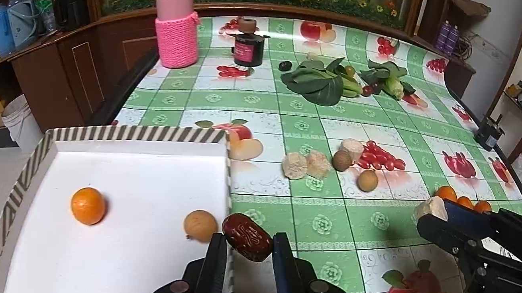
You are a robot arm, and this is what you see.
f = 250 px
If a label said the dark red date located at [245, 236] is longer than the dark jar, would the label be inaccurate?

yes

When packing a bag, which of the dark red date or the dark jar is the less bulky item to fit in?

the dark red date

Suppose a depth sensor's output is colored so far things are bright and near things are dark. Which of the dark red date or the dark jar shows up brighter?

the dark jar

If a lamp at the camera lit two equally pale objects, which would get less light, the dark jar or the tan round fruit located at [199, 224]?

the dark jar

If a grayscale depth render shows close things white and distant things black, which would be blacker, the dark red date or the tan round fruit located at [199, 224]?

the tan round fruit

